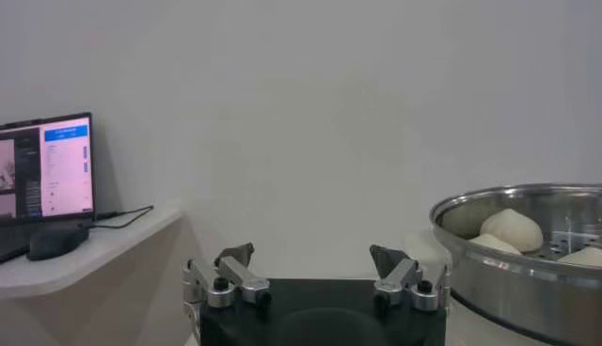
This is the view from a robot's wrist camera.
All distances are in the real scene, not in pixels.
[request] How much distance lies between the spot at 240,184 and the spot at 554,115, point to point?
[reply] 26.5 in
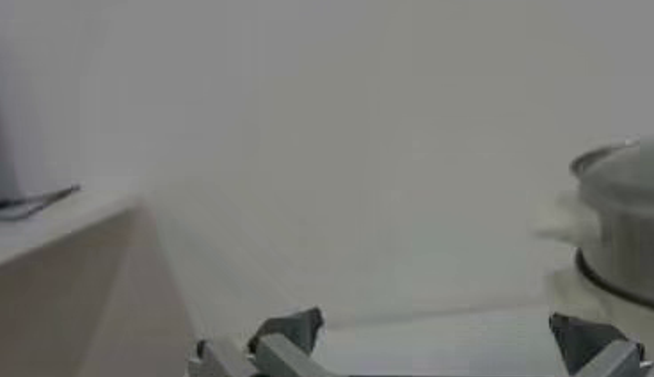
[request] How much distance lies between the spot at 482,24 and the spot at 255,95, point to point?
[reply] 11.6 in
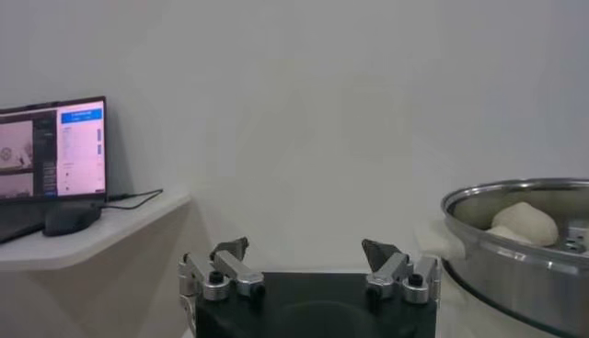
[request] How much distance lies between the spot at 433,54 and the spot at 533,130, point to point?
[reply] 9.8 in
